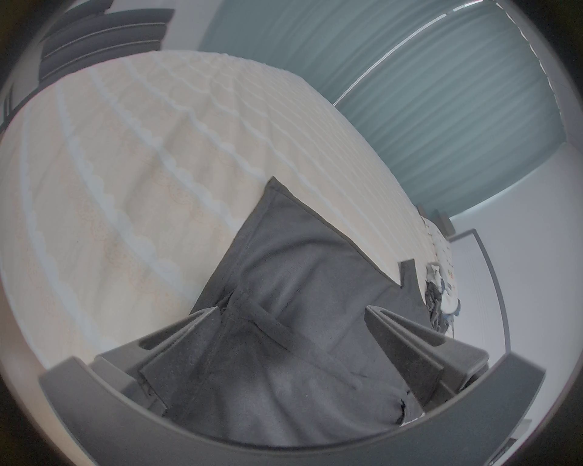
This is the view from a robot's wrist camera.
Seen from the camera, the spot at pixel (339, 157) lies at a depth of 0.427 m.
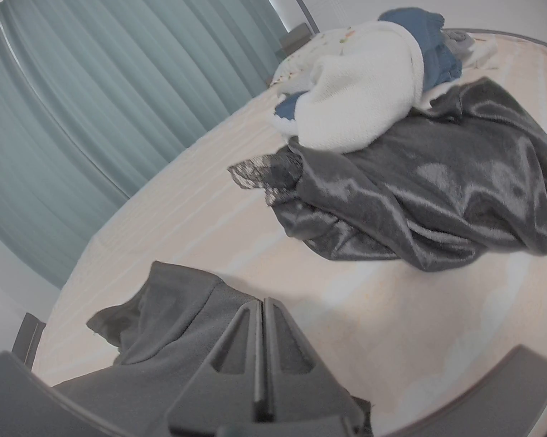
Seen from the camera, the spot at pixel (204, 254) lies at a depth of 0.204 m.
